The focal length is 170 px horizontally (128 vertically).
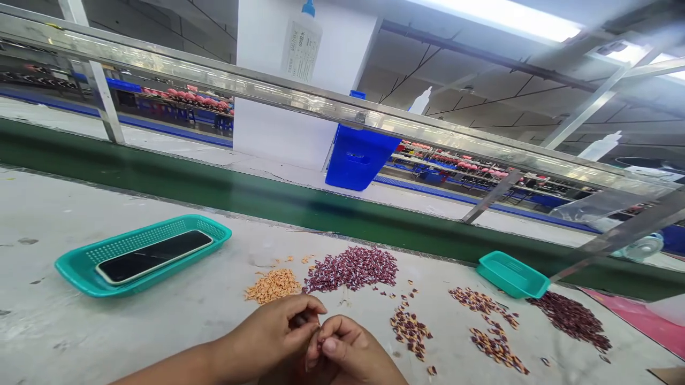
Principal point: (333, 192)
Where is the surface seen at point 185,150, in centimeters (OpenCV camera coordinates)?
(-87.0, -32.7, 99.9)

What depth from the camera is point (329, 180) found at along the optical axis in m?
1.046

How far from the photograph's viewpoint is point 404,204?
1.029 meters

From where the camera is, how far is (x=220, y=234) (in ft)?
1.390

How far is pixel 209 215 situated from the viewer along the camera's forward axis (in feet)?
1.744

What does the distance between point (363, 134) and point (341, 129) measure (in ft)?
0.375

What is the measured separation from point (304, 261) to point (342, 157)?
0.730m

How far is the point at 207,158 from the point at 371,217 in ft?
3.286

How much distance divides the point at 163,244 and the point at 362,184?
106.3 centimetres

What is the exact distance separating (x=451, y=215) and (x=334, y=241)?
917 millimetres

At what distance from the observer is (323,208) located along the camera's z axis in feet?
2.751

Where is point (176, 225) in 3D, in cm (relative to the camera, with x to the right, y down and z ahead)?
(-39.1, 10.9, 42.2)

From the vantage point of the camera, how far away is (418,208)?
3.435ft

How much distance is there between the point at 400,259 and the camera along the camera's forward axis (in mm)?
543

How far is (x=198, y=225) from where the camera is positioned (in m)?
0.452

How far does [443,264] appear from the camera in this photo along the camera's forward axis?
0.579 meters

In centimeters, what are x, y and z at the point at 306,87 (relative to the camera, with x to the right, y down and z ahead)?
(-5.7, -29.4, 36.0)
